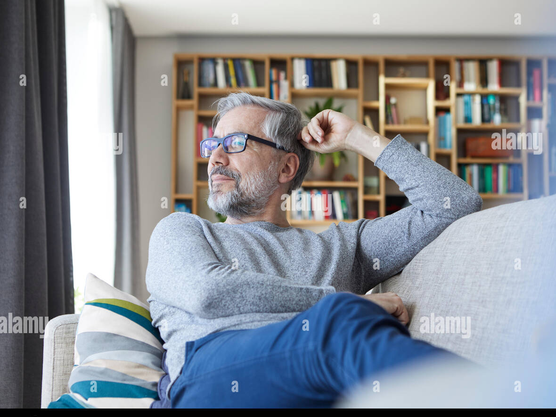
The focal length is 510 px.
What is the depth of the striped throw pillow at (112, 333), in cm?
119.1
